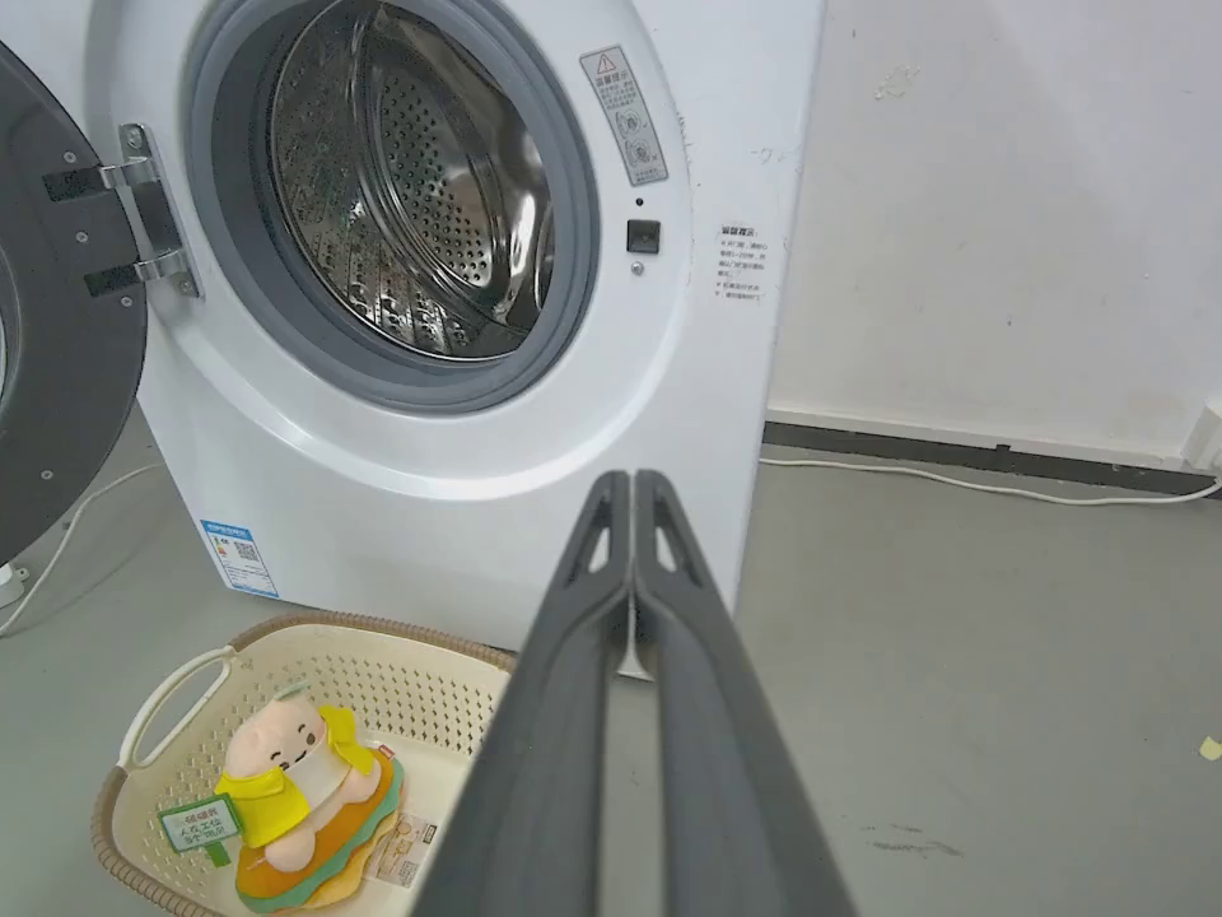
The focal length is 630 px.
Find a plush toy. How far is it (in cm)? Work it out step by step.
Pixel: (317, 787)
Opposite edges: (236, 812), (402, 778)
Size in the image = sqrt((402 - 236)**2 + (812 - 778)**2) = 169 px
Real size ~ 12.8 cm
Depth = focal length * real size / size in the image = 630 * 12.8 / 169 = 47.7 cm
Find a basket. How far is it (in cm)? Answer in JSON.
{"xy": [419, 683], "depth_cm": 57.6}
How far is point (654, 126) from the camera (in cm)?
38.2
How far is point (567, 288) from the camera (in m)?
0.450
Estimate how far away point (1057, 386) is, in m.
0.903
